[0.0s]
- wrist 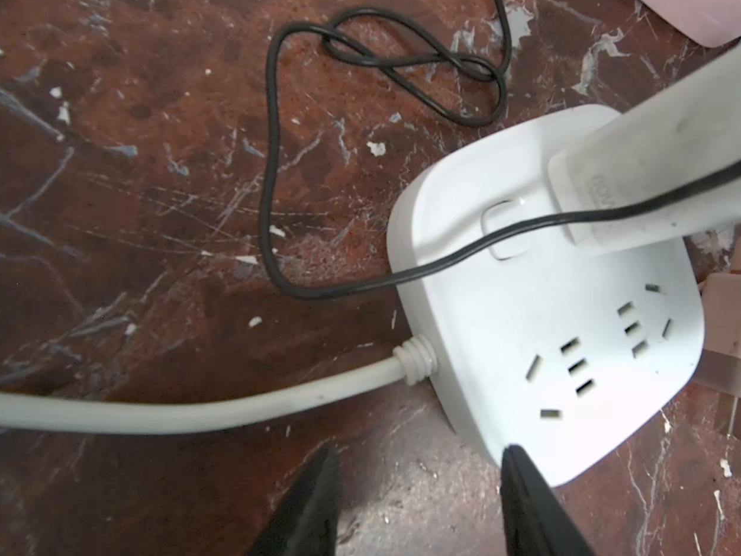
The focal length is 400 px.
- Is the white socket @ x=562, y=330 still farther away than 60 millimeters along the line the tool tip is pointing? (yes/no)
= No
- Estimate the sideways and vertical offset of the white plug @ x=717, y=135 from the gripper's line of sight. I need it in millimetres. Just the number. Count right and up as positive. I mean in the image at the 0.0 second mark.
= [58, 70]
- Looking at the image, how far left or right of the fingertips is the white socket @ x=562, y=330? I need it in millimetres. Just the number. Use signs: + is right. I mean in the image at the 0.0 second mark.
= 44
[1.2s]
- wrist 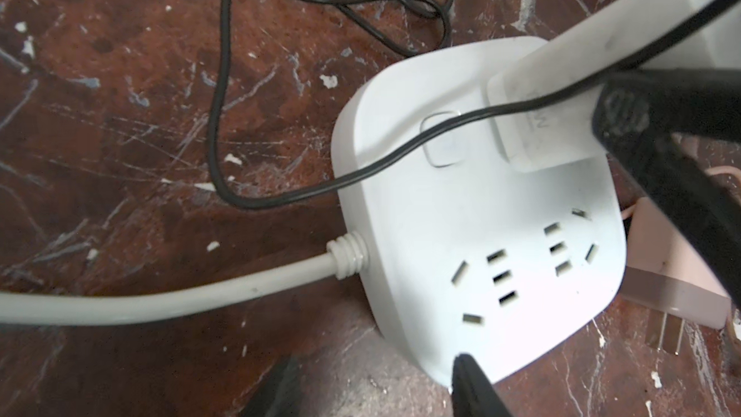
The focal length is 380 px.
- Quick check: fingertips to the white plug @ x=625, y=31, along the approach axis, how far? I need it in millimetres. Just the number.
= 26
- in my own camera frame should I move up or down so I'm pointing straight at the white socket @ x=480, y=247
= up
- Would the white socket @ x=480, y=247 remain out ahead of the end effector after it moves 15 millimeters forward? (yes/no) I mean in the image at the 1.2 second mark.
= Yes
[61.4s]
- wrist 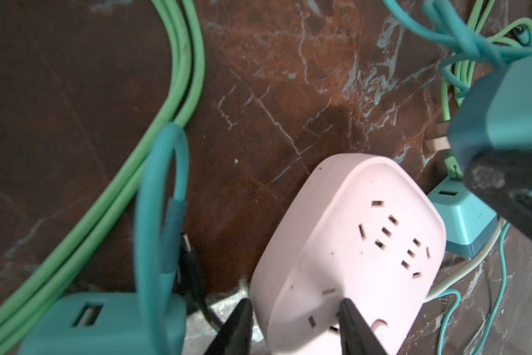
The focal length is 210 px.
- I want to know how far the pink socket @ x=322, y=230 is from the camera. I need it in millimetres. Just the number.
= 85
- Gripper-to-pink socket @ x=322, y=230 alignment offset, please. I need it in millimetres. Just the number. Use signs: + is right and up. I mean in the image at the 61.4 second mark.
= [12, 36]
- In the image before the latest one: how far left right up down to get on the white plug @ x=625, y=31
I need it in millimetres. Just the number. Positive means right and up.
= [57, 75]
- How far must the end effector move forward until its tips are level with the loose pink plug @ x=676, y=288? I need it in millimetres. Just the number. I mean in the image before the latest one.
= 54
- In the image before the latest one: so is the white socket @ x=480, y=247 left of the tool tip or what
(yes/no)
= No
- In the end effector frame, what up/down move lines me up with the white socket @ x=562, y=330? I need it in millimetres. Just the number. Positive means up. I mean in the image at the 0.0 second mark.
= 12
